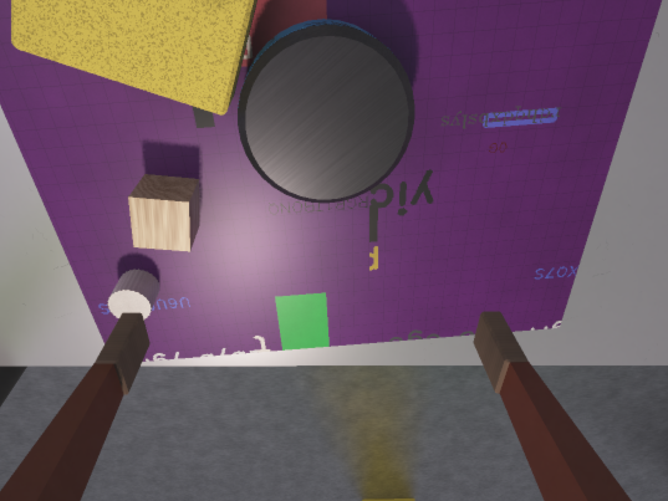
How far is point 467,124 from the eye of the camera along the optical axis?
9.81 inches

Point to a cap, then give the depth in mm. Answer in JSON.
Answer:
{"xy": [134, 294], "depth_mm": 264}

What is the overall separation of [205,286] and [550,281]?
24.0 centimetres

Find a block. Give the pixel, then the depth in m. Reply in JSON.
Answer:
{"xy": [164, 213], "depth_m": 0.228}

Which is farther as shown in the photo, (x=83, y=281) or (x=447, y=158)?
(x=83, y=281)

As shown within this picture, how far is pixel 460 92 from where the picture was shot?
23.9cm

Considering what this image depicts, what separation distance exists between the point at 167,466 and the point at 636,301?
75.89 inches

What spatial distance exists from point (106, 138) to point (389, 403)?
162.7 cm

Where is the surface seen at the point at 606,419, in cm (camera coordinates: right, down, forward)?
(111.1, 69.0, 185.1)

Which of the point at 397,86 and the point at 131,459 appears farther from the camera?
the point at 131,459

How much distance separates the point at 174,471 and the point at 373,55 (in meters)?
2.036

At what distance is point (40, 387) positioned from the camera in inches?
58.85

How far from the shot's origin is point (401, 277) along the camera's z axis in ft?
0.994

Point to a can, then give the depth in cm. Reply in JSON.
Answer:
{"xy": [325, 111], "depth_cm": 20.3}

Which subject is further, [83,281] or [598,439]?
[598,439]

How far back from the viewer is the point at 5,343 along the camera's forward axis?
1.001 feet

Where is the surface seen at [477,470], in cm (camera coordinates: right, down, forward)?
(63.2, 97.5, 198.2)

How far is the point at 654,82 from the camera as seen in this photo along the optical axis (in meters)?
0.247

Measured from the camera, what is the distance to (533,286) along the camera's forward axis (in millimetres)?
317

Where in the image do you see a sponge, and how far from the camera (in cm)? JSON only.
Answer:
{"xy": [138, 18], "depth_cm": 17.6}

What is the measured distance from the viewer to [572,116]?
252 millimetres
